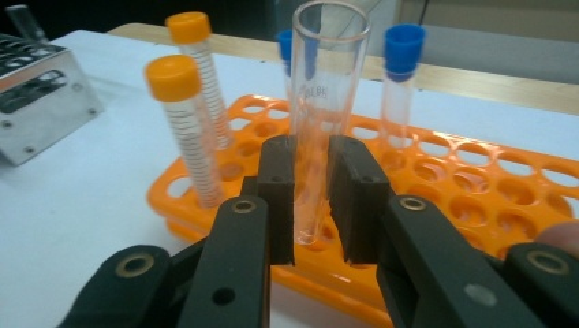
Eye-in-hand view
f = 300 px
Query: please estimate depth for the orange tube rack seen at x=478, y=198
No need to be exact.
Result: 0.16m
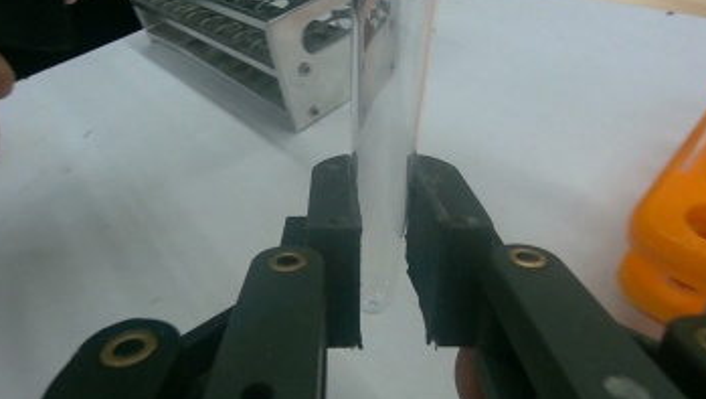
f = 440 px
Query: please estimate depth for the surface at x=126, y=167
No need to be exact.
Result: 0.29m
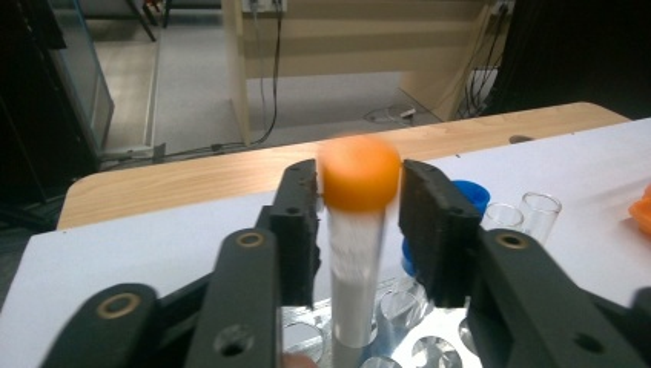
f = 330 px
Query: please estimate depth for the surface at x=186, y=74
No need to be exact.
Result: 2.33m
